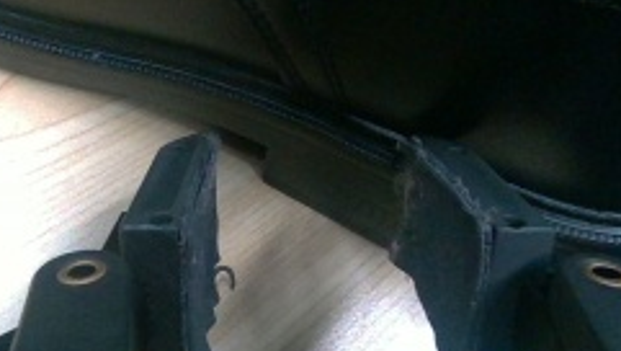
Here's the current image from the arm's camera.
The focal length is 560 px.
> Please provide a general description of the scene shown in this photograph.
A dark leather shoe or boot with visible stitching along its edge rests on a light, wood-grained surface. Two black gripper fingers with worn edges extend into the view from the bottom of the image, in front of the footwear.
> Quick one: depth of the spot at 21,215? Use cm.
11.8
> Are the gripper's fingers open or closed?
The gripper's fingers are open, with a clear gap between them.
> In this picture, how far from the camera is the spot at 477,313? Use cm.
7.9
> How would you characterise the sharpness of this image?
Somewhat soft and blurry.
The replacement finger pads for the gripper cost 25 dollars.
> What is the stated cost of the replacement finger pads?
25 dollars.
